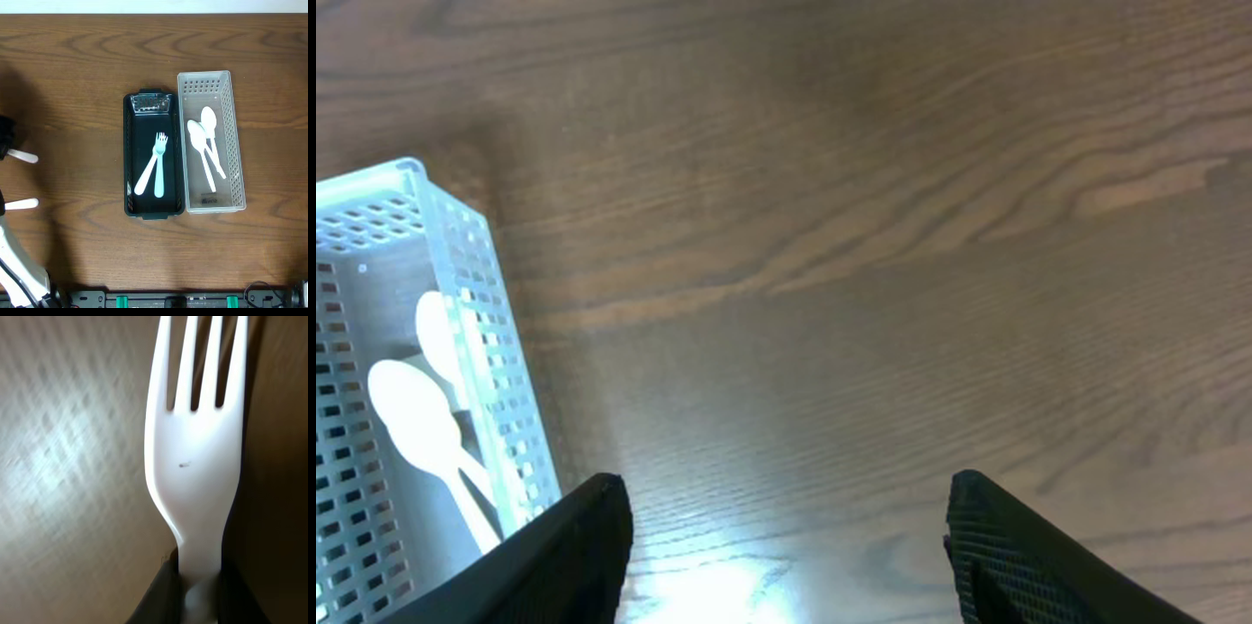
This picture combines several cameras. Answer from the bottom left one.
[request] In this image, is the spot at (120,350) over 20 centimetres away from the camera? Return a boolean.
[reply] False
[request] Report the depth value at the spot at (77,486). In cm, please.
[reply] Close to 9.0 centimetres.
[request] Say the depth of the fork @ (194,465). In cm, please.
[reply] Roughly 8.1 centimetres from the viewpoint.
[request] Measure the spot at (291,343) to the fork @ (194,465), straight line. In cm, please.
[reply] It's about 3.9 centimetres.
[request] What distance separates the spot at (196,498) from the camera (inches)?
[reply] Estimated at 3.3 inches.
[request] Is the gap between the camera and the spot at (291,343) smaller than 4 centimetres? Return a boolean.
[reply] False
